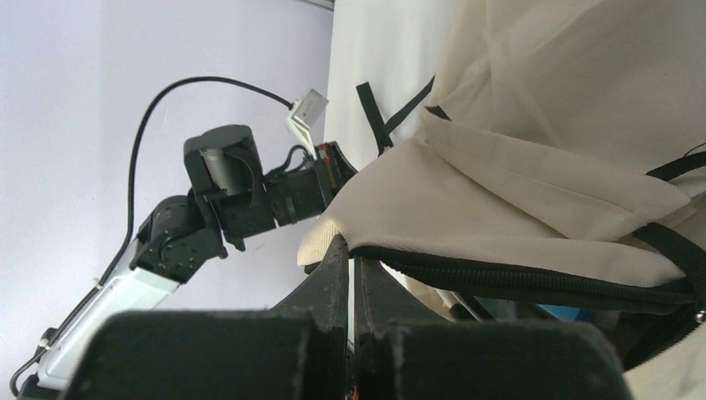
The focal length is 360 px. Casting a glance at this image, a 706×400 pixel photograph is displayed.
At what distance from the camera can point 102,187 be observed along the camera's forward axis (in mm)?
700

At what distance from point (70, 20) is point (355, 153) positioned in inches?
22.50

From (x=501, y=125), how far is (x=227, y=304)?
75.0 centimetres

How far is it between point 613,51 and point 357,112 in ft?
1.532

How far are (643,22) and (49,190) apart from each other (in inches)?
34.69

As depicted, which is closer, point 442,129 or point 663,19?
point 663,19

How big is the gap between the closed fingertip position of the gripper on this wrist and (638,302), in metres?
0.146

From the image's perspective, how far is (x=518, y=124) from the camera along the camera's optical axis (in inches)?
12.08

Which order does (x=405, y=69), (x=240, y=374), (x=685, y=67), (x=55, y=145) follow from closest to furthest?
(x=240, y=374)
(x=685, y=67)
(x=405, y=69)
(x=55, y=145)

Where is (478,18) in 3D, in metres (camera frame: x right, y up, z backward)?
(0.125, 0.185, -0.363)

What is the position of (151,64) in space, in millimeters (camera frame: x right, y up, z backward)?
(-409, 272, -713)

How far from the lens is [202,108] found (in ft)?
2.508

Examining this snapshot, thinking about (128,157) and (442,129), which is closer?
(442,129)

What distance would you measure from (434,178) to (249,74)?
0.655 meters

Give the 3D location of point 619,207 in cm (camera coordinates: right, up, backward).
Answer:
(16.7, -0.4, -22.4)

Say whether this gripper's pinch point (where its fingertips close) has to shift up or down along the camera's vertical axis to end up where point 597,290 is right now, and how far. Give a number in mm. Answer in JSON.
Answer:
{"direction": "down", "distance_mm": 23}

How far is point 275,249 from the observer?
0.881 meters

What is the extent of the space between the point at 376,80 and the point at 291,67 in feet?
1.007

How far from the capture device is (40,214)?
0.660m

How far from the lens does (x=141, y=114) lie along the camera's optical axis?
715 mm

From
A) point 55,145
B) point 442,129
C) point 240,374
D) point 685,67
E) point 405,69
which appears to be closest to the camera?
point 240,374

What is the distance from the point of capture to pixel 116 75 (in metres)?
0.687

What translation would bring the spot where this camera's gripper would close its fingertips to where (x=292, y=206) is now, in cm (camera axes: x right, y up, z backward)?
(-6.7, 1.0, -23.7)

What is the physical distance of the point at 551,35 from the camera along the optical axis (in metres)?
0.282

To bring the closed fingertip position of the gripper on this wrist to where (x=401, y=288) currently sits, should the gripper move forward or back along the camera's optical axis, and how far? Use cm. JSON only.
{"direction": "back", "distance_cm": 5.8}

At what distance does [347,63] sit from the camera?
2.394 feet
